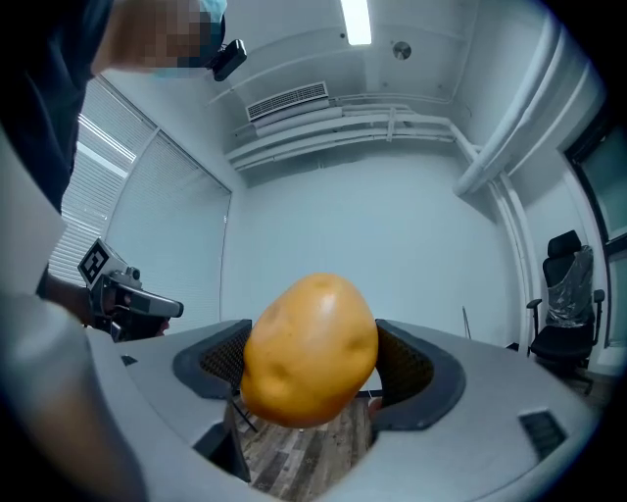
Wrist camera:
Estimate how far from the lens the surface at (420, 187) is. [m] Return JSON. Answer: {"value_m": 1.51}
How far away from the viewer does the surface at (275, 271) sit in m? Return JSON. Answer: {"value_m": 1.66}
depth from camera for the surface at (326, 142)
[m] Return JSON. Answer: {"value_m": 1.62}
